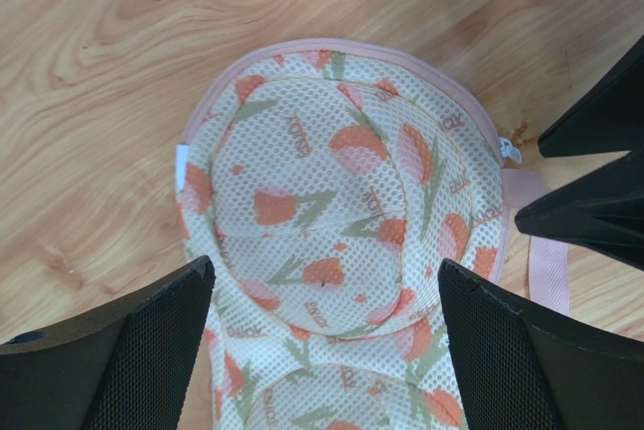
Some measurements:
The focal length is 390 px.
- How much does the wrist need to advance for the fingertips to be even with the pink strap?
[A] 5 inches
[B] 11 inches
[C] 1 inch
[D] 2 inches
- D
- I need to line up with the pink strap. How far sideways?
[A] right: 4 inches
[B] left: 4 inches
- A
